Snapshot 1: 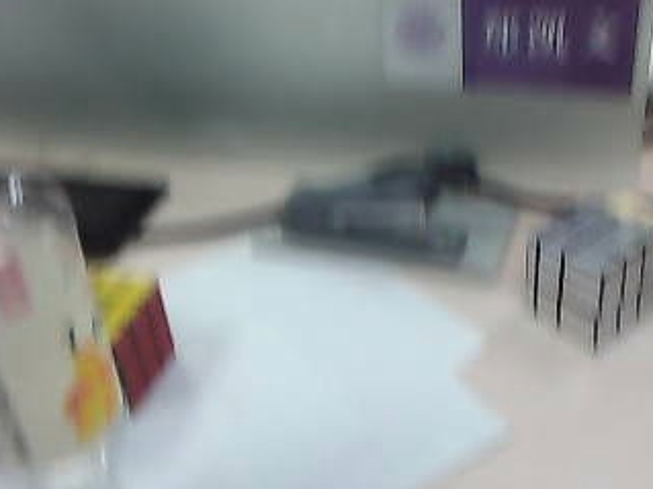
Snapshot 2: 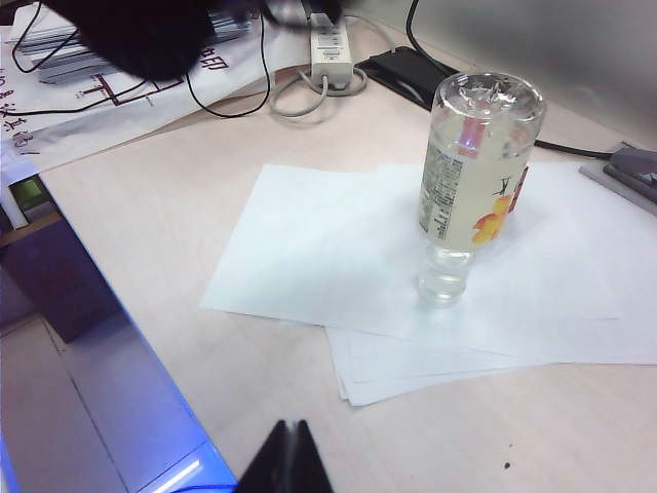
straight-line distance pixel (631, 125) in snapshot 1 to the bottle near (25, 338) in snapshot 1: 45.6 centimetres.
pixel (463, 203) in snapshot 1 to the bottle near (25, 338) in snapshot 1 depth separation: 32.4 centimetres.
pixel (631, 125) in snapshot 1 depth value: 65.5 centimetres.
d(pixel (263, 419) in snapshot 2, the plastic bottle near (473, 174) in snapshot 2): 23.3 centimetres.
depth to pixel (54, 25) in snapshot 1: 76.6 centimetres.
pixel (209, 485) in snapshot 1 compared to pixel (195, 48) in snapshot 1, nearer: Pixel (209, 485) in snapshot 1.
